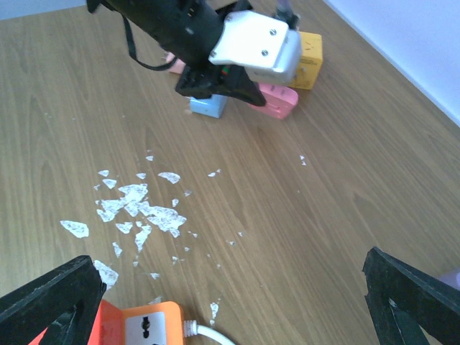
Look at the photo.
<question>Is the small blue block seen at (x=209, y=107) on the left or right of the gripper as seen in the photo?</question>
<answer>left</answer>
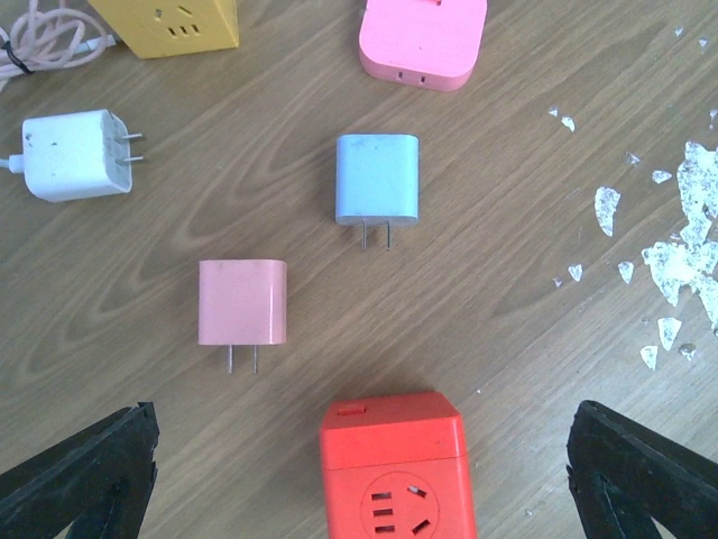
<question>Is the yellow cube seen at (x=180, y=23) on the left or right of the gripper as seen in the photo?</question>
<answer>left</answer>
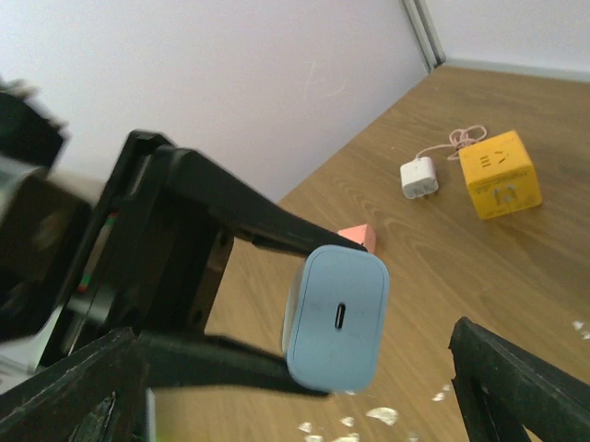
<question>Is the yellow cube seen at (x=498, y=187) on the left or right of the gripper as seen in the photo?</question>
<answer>right</answer>
